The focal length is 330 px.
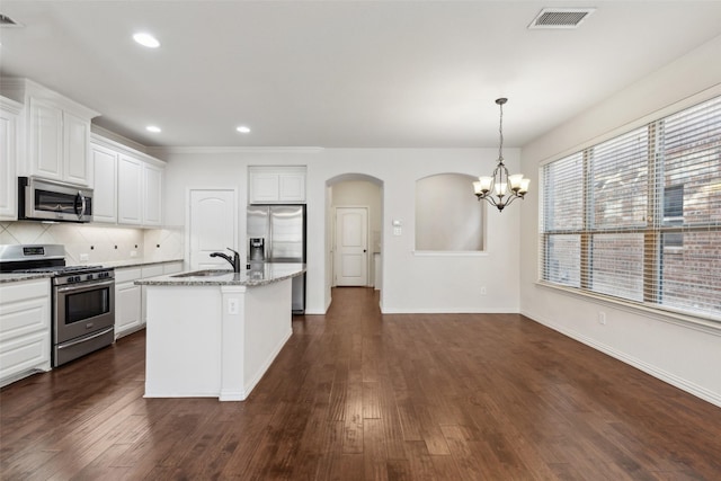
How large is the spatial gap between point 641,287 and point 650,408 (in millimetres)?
1234

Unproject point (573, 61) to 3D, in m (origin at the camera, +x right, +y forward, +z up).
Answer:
(1.79, 2.74, 1.51)

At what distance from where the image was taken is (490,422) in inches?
85.4

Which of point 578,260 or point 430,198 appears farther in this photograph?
point 430,198

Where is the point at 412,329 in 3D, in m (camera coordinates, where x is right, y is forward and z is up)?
(0.71, 4.45, -1.21)

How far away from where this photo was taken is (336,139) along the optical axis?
4883mm

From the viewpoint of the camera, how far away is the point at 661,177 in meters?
2.95

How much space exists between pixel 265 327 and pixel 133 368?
1.32m

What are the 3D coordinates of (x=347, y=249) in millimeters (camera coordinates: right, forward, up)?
(-351, 8828, -244)

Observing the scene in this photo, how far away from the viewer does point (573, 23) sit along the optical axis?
7.39 ft

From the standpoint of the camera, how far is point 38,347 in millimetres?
2932

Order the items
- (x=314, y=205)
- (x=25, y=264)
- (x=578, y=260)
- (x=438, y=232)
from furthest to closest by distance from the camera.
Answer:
(x=438, y=232)
(x=314, y=205)
(x=578, y=260)
(x=25, y=264)

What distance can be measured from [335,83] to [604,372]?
3.70 meters

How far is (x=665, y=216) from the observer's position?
2.92m

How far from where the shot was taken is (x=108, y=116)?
3.99m

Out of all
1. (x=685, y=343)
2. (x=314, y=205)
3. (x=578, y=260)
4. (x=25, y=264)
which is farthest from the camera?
(x=314, y=205)

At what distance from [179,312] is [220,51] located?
6.85 ft

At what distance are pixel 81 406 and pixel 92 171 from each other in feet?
9.07

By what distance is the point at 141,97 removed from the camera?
346 centimetres

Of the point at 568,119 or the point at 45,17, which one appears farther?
the point at 568,119

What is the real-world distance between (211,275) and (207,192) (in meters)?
2.91

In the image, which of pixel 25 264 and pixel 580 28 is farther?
pixel 25 264

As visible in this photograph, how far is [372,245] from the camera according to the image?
8742mm
